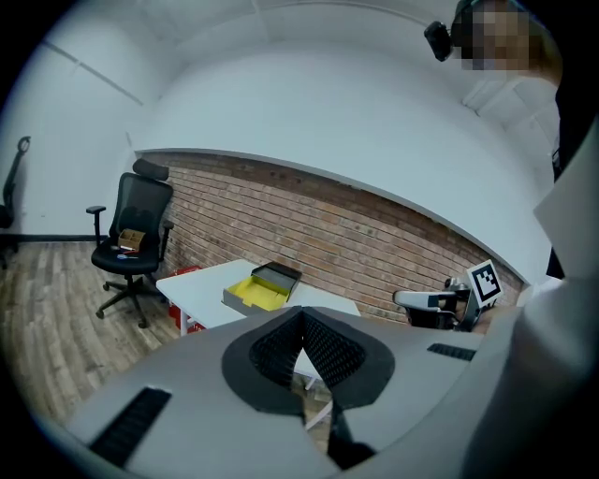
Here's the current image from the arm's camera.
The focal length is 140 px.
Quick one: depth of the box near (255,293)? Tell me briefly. 55.6 cm, roughly.
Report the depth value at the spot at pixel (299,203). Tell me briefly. Roughly 88.0 cm from the viewpoint.
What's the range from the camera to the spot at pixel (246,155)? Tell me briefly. Roughly 82.5 cm from the viewpoint.
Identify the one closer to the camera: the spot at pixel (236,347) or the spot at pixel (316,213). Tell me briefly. It looks like the spot at pixel (236,347) is nearer.
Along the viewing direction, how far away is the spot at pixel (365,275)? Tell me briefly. Approximately 81.9 cm.
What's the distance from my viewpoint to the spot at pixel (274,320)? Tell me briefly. Close to 8.1 cm.
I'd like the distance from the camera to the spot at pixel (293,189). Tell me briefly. That's 88.5 cm.
